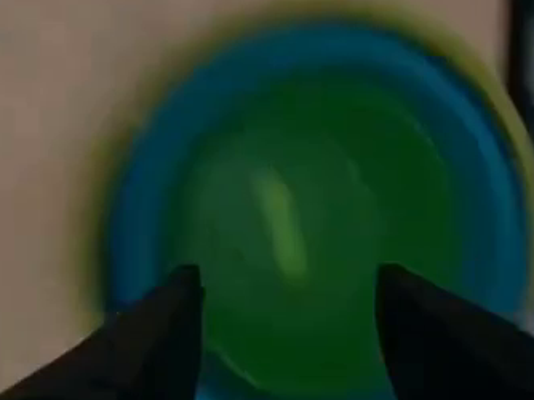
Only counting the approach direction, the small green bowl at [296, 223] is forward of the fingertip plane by 9 centimeters.
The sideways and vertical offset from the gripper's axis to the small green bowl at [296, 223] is 1 centimeter to the right and 2 centimeters down.
